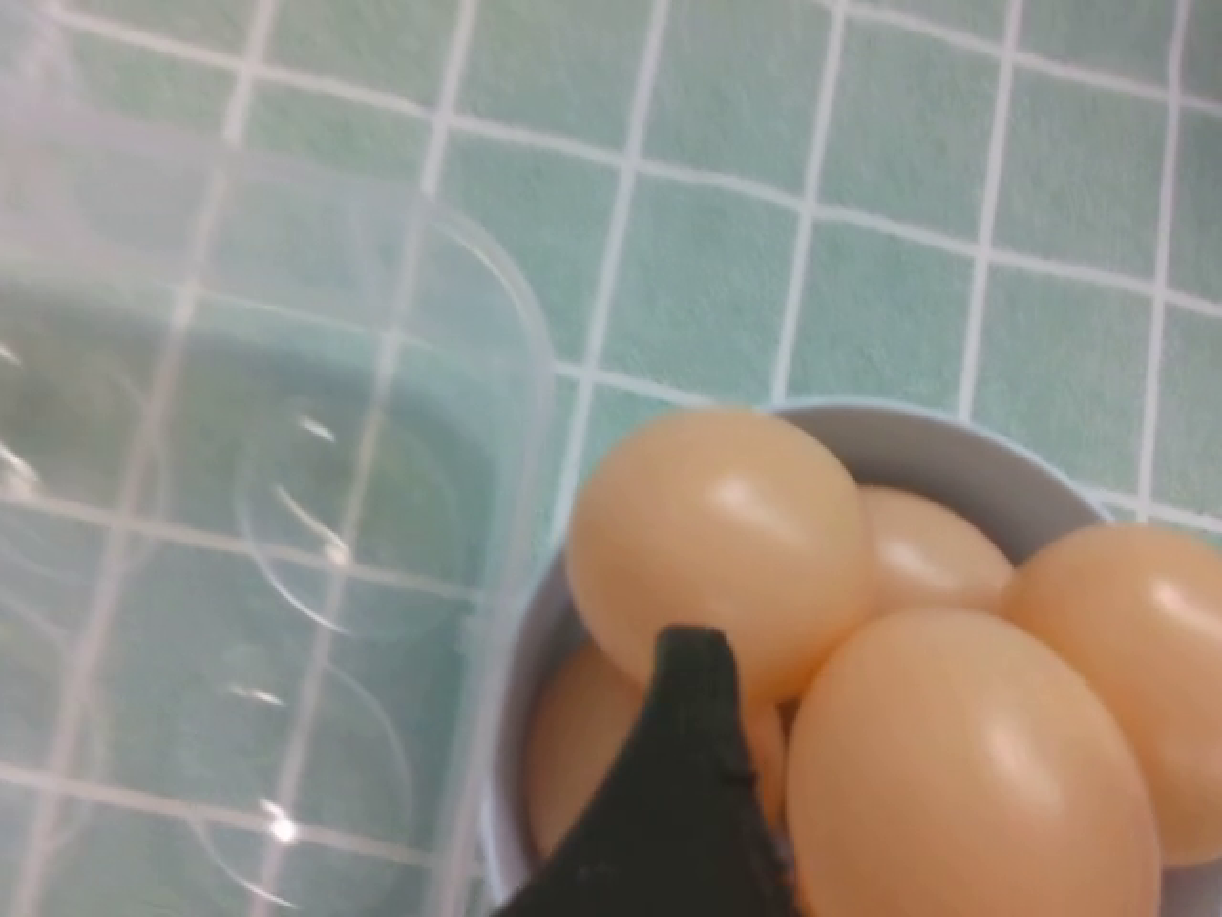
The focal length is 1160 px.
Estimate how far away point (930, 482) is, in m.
0.20
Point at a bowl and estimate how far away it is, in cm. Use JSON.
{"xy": [1003, 488], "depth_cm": 19.9}
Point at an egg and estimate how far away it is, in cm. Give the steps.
Pixel: (718, 520)
Endpoints: (569, 527), (869, 573)
Size in the image = sqrt((869 - 569)^2 + (573 - 527)^2) = 304 px
Actual size ≈ 4.1 cm
Depth = focal length * actual size / size in the image = 1160 * 4.1 / 304 = 15.6 cm
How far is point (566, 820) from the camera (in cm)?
18.3
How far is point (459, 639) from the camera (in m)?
0.22
